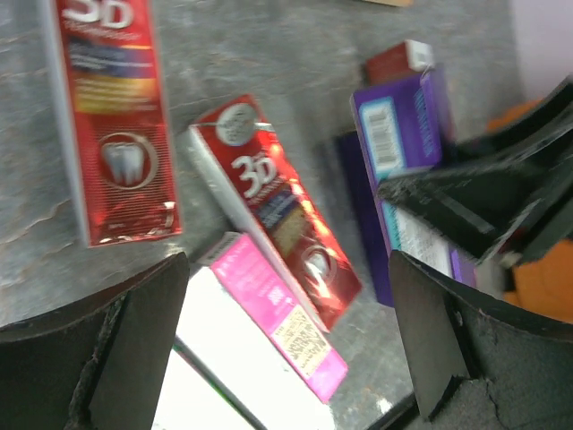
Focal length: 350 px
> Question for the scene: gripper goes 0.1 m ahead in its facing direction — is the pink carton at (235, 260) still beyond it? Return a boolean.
false
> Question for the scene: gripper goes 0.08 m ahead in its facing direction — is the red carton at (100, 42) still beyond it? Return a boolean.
true
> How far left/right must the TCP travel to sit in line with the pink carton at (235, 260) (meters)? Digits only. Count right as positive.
-0.039
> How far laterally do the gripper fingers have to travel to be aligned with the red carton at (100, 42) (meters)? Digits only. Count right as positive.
-0.111
